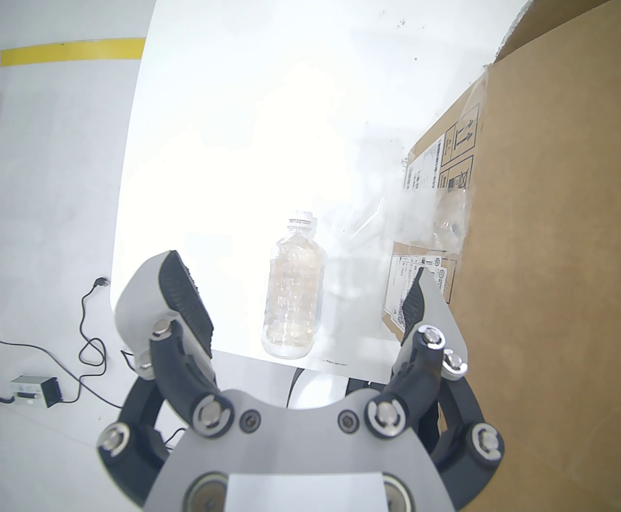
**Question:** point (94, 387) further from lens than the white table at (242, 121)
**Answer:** Yes.

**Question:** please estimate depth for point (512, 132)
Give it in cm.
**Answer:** Approx. 13.1 cm.

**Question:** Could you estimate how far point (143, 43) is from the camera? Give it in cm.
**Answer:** Approx. 90.5 cm.

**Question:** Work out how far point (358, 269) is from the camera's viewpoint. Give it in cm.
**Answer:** Approx. 32.4 cm.

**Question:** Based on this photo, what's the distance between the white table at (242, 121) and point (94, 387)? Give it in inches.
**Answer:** Approx. 55.0 in.

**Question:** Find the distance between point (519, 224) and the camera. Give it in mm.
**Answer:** Approx. 123 mm.

